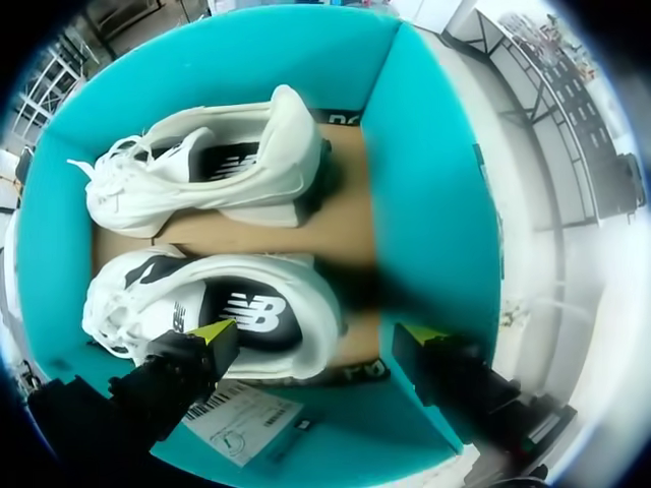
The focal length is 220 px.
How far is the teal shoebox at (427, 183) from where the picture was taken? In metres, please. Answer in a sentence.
Along the camera's viewing axis, the teal shoebox at (427, 183) is 0.112 m out.
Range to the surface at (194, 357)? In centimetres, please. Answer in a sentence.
The estimated depth of the surface at (194, 357) from the camera is 6.3 cm.
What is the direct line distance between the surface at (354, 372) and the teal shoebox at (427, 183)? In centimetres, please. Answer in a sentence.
The straight-line distance between the surface at (354, 372) and the teal shoebox at (427, 183) is 17.9 cm.
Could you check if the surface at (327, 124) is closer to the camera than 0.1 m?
no
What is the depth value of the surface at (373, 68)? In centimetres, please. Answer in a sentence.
In camera coordinates, the surface at (373, 68) has a depth of 13.2 cm.
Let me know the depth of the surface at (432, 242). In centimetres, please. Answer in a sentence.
Relative to the camera, the surface at (432, 242) sits at a depth of 11.4 cm.
